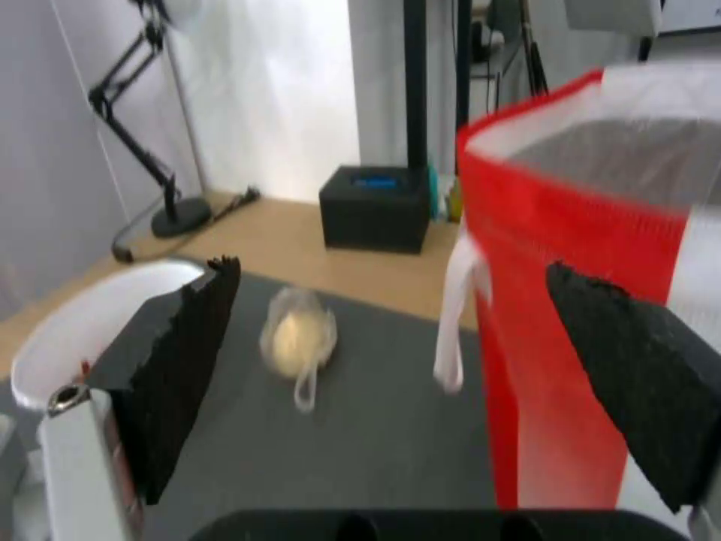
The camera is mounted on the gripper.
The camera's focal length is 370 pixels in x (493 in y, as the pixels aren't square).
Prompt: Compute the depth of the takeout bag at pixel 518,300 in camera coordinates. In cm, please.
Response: 17.5

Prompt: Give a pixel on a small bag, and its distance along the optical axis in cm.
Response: 297,339, 50.2 cm

